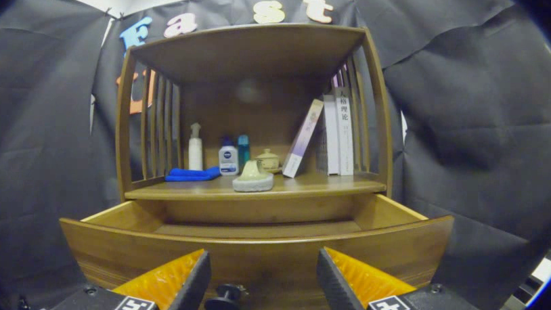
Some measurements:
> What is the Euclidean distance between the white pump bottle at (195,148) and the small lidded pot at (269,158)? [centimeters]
23.8 cm
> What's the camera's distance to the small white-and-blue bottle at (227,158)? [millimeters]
669 mm
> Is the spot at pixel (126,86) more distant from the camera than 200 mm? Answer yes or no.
yes
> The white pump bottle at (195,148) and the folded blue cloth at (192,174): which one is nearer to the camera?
the folded blue cloth
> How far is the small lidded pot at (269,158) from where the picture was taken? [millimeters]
637 mm
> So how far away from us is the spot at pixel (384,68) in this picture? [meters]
0.992 m
